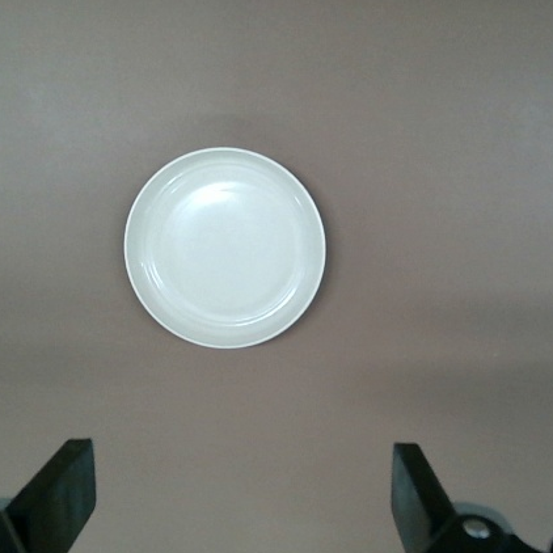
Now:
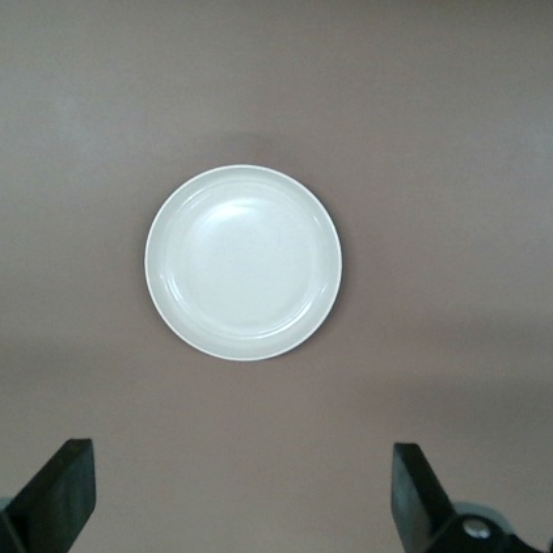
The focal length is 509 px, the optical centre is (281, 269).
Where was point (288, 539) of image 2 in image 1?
[282, 527]
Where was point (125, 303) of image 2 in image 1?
[107, 293]
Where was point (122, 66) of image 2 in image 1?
[94, 49]
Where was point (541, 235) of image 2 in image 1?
[531, 210]
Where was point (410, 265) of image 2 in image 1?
[397, 246]
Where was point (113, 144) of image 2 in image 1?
[88, 131]
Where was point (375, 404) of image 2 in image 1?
[365, 389]
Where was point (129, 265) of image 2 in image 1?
[109, 254]
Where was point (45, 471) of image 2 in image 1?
on the gripper
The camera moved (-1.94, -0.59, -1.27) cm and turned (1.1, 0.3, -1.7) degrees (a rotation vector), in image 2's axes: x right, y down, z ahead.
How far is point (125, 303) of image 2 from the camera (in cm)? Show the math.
Match in image 1: (107, 293)
Lens distortion: small
Without the rotation = (107, 293) rotated by (-1.1, -0.3, 1.7) degrees = (103, 298)
Disparity in x = 103 - 125 = -22 px
Pixels from centre = 103 - 281 = -178 px
Depth = (focal length * move right - pixels from centre * move ahead) / disparity = (509 * (-1.94) - (-178) * (-1.27)) / (-22) = (-987.46 - 226.06) / (-22) = -1213.52 / (-22) = 55.2 cm
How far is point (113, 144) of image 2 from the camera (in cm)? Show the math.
Match in image 1: (88, 131)
Lens distortion: small
Without the rotation = (88, 131) rotated by (-1.1, -0.3, 1.7) degrees = (90, 136)
Disparity in x = 90 - 113 = -23 px
Pixels from centre = 90 - 281 = -191 px
Depth = (focal length * move right - pixels from centre * move ahead) / disparity = (509 * (-1.94) - (-191) * (-1.27)) / (-23) = (-987.46 - 242.57) / (-23) = -1230.03 / (-23) = 53.5 cm
